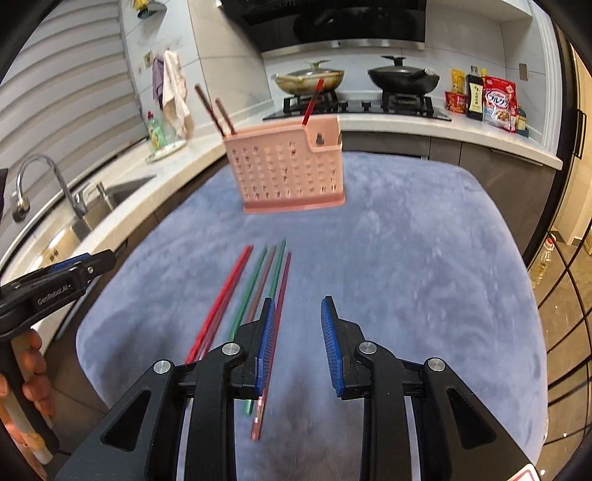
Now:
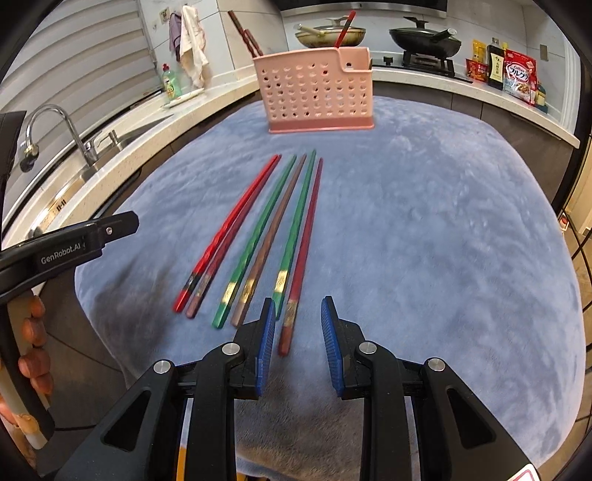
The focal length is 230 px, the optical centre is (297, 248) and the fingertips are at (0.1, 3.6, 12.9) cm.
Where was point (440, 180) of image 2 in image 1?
[404, 270]
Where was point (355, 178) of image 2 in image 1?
[320, 275]
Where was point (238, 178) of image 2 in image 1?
[215, 272]
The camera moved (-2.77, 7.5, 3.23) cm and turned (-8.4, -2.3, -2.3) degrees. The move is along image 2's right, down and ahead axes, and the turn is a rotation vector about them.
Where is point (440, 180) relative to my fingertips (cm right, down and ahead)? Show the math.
Same point in image 1: (404, 270)
Lens distortion: too large to triangulate
Depth by eye: about 22.8 cm
Right of the camera: about 17.2 cm
Down from the camera: about -8.1 cm
From the fingertips = (right, down, depth) - fingertips = (17.2, -8.1, 22.8) - (0.1, 3.6, 12.9) = (17.1, -11.7, 9.9) cm
Between the fingers? no
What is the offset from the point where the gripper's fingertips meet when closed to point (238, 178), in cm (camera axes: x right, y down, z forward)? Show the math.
Same point in image 1: (215, 272)
Lens distortion: too large to triangulate
Depth by eye: about 28.4 cm
Right of the camera: about -7.7 cm
Down from the camera: about -9.2 cm
From the fingertips = (right, down, depth) - fingertips = (-7.7, -9.2, 28.4) - (0.1, 3.6, 12.9) = (-7.8, -12.8, 15.5) cm
Between the fingers? no
